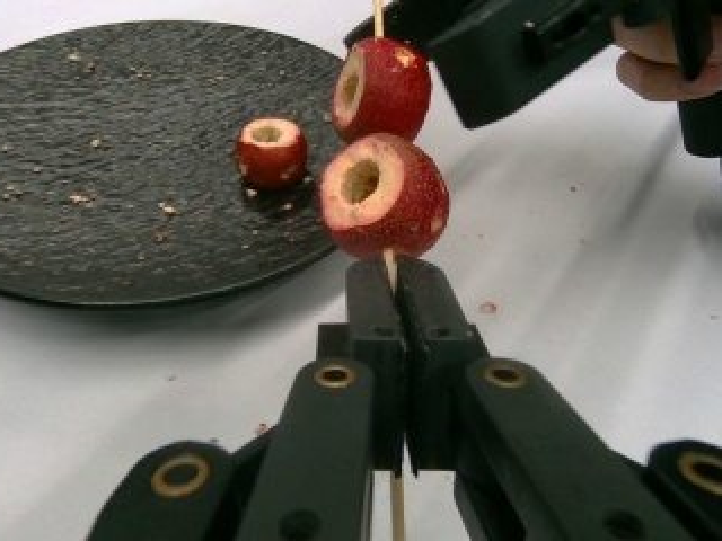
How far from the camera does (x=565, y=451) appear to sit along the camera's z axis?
0.056 meters

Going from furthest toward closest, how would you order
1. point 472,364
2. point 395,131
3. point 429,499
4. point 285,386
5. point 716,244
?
point 716,244 → point 285,386 → point 429,499 → point 395,131 → point 472,364

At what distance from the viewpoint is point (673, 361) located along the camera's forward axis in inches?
7.31

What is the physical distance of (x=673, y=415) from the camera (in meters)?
0.170

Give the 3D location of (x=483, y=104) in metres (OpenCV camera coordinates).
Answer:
(0.028, -0.038, 0.113)

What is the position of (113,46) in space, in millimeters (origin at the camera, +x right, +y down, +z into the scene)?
(-135, -123, 261)

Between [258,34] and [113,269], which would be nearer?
[113,269]

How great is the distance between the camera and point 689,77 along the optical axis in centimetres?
13.5

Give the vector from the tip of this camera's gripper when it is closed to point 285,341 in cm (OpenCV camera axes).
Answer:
(-3.2, 1.8, 5.8)

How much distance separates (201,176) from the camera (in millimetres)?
211

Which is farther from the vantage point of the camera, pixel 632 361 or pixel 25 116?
pixel 25 116

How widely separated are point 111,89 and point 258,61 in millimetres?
78

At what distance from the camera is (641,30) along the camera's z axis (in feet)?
0.548

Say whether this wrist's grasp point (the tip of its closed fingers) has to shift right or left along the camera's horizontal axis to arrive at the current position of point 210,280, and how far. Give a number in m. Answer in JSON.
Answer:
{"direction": "left", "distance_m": 0.055}

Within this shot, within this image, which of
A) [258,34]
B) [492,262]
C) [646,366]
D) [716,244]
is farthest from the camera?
[258,34]

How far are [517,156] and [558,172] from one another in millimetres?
22

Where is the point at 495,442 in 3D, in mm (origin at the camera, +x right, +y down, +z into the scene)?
(17, 21, 61)

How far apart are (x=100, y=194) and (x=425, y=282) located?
16.0cm

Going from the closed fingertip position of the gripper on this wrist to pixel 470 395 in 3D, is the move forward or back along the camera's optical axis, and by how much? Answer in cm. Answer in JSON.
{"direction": "back", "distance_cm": 4.5}

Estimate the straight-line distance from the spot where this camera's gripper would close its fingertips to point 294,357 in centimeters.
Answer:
6.5

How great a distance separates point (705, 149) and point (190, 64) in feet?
0.812

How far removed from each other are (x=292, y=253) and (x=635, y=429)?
0.425 feet

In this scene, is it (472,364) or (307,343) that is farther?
(307,343)

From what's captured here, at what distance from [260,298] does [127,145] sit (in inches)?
4.08

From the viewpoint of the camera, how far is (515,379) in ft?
0.234

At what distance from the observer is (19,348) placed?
0.517ft

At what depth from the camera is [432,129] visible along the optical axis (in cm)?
27.5
